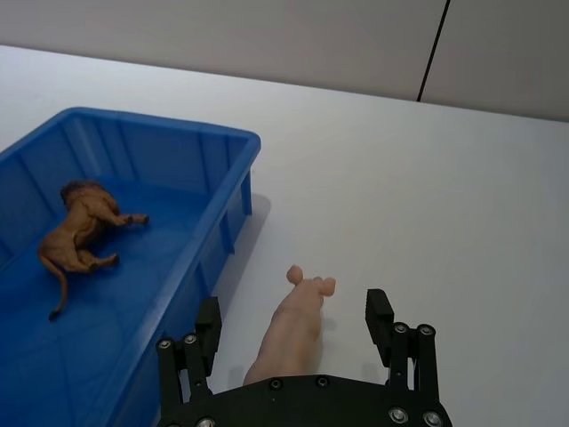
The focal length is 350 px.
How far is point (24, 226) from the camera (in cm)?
27.4
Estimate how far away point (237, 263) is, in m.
0.282
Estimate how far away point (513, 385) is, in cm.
22.0
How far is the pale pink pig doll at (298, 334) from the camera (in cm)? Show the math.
Real size: about 2.8 cm
Edge pixels: (270, 323), (317, 342)
Apparent size = sqrt((317 - 270)^2 + (342 - 323)^2) = 51 px
Depth = focal length * real size / apparent size = 350 * 2.8 / 51 = 19.2 cm
